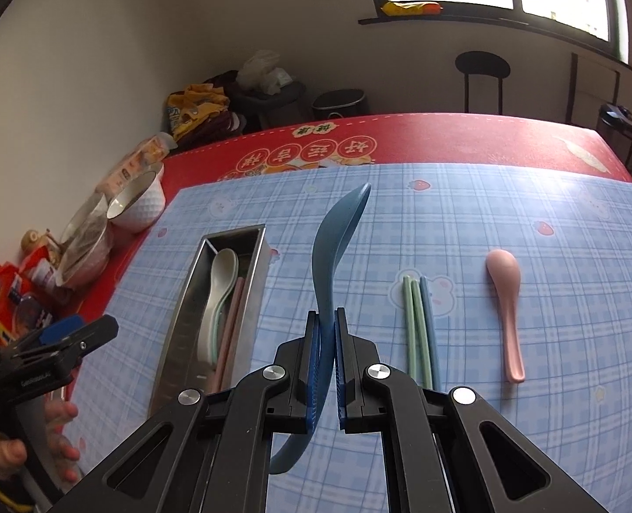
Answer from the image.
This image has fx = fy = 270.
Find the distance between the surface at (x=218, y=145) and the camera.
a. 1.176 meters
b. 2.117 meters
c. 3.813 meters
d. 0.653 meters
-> d.
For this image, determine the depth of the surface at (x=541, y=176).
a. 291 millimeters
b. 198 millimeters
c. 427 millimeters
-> a.
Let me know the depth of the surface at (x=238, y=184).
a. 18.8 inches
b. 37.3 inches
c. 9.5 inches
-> a.
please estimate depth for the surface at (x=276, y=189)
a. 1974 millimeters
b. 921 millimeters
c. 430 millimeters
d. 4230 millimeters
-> c.
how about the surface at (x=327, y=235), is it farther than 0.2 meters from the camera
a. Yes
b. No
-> b.
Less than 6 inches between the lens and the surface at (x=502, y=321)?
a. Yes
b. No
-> b.
